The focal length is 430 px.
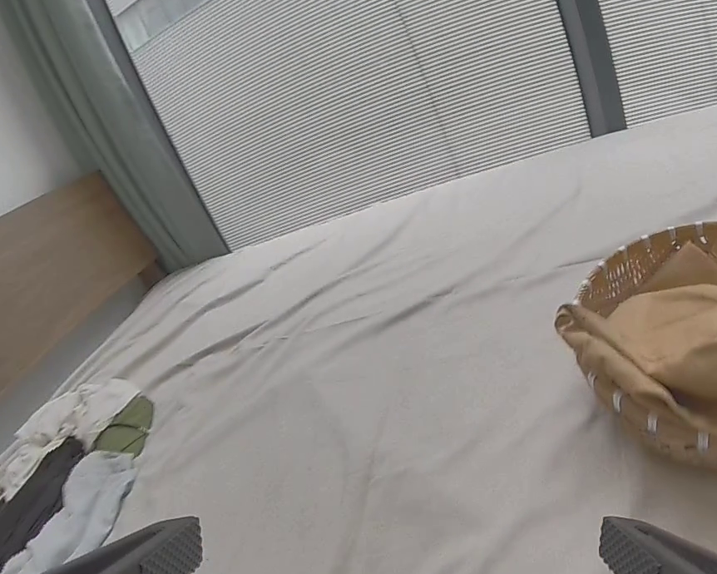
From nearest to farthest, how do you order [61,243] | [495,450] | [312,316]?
[495,450]
[312,316]
[61,243]

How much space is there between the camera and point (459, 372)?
18.92 inches

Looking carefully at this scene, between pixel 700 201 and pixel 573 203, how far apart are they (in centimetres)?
23.3

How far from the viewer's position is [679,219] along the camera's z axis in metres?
0.544

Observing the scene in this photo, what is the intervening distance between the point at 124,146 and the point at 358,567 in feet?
4.847

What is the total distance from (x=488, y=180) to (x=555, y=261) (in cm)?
52.6

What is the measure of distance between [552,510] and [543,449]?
0.207 ft

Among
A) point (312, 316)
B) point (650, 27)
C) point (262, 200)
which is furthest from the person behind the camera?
point (262, 200)

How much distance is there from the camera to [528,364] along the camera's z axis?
1.446ft

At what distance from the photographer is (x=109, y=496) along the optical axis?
1.755ft

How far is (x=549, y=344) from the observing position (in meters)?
0.452

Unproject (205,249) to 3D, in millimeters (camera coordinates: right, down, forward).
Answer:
(-562, -141, 1552)

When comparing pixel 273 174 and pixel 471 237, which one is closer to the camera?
pixel 471 237

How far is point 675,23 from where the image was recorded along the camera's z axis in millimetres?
907

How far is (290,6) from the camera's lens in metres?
1.204

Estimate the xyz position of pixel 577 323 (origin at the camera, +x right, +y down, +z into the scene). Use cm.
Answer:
(17.8, 2.9, 32.4)

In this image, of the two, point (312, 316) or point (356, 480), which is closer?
point (356, 480)

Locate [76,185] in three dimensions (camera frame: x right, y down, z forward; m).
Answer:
(-0.972, -0.355, 1.335)

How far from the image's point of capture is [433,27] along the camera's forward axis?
1.161 meters

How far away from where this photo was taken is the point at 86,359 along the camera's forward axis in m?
1.194

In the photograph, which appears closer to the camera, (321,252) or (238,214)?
(321,252)

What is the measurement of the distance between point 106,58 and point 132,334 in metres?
0.899

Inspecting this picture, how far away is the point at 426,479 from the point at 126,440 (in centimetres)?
52.3
